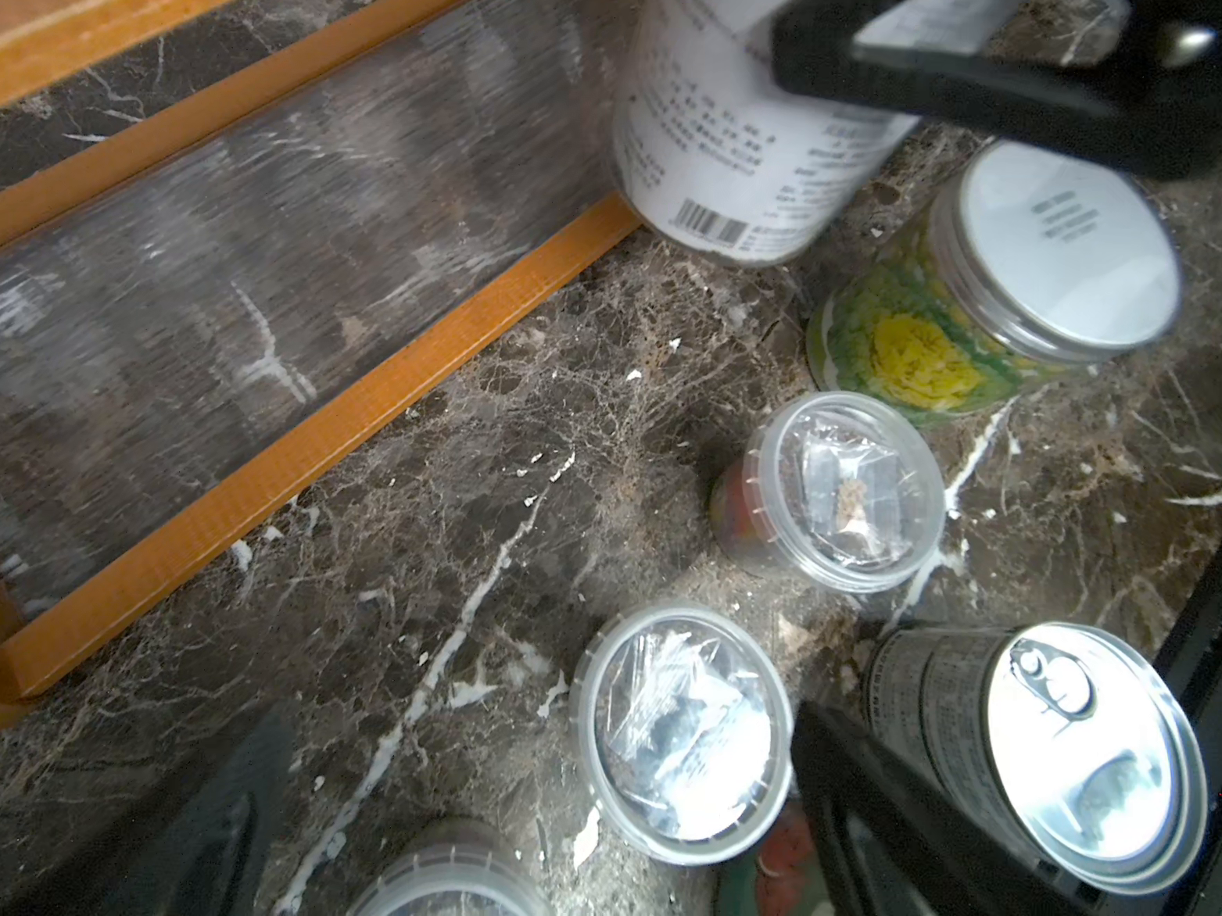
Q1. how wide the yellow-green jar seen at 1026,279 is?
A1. 8.0 centimetres.

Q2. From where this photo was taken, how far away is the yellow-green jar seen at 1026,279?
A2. 18.2 centimetres.

